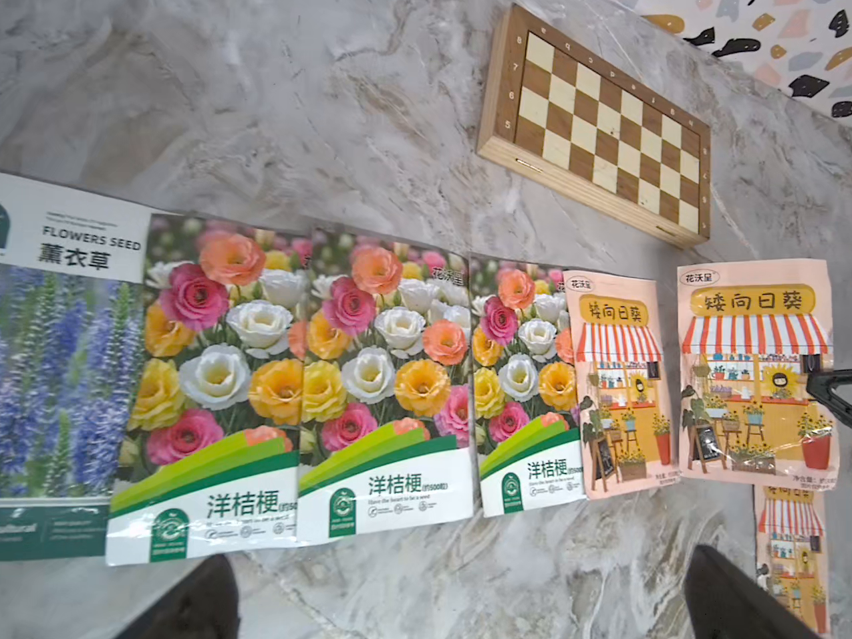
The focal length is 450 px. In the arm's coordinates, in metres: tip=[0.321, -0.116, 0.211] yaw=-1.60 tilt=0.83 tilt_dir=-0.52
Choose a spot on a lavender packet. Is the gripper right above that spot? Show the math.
Lavender packet: at (2, 352)
Going straight down, the gripper lands at: (312, 487)
Error right in the picture: about -0.147 m
Error up in the picture: about 0.064 m
Picture right, in the arm's axes = (cos(yaw), sin(yaw)) = (cos(-1.60), sin(-1.60)) = (-0.029, -1.000)
Picture up, in the arm's axes = (-sin(yaw), cos(yaw)) = (1.000, -0.029)
Move = error right * picture right + error up * picture up = -0.147 * (-0.029, -1.000) + 0.064 * (1.000, -0.029) = (0.068, 0.145) m
Goal = tip + move = (0.321, -0.116) + (0.068, 0.145) = (0.389, 0.029) m
Distance to move = sqrt(0.068^2 + 0.145^2) = 0.160 m
Lined up (within 0.02 m)? 0.160 >= 0.02, so no
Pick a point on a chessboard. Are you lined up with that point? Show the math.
Chessboard: at (593, 123)
Going straight down, the gripper lands at: (312, 487)
Error right in the picture: about 0.204 m
Error up in the picture: about 0.271 m
Picture right, in the arm's axes = (cos(yaw), sin(yaw)) = (cos(-1.60), sin(-1.60)) = (-0.029, -1.000)
Picture up, in the arm's axes = (-sin(yaw), cos(yaw)) = (1.000, -0.029)
Move = error right * picture right + error up * picture up = 0.204 * (-0.029, -1.000) + 0.271 * (1.000, -0.029) = (0.265, -0.212) m
Goal = tip + move = (0.321, -0.116) + (0.265, -0.212) = (0.586, -0.328) m
Distance to move = sqrt(0.265^2 + (-0.212)^2) = 0.339 m
Lined up (within 0.02 m)? 0.339 >= 0.02, so no
